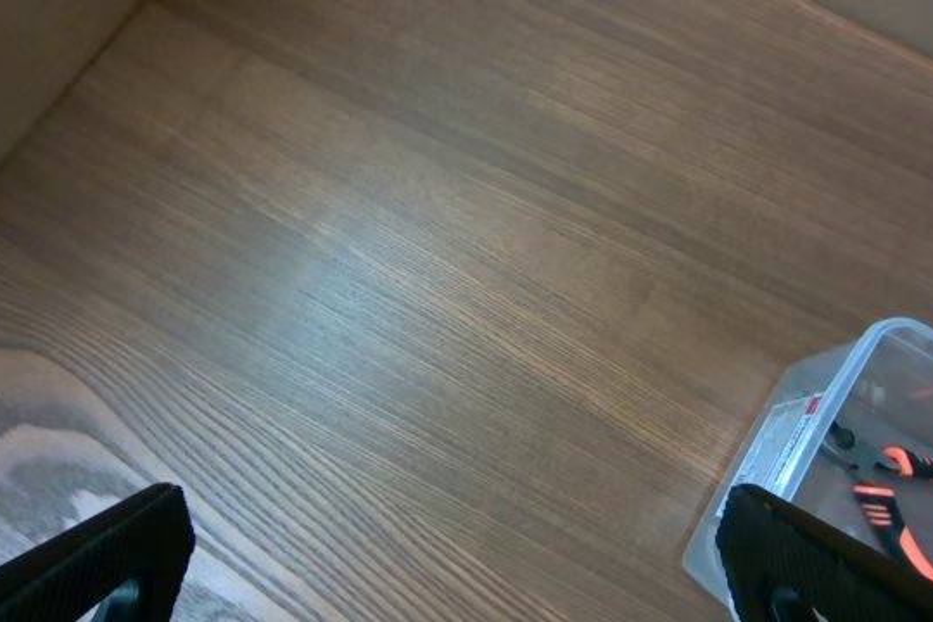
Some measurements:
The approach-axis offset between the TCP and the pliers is 8 inches.
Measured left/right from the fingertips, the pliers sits 11 inches right.
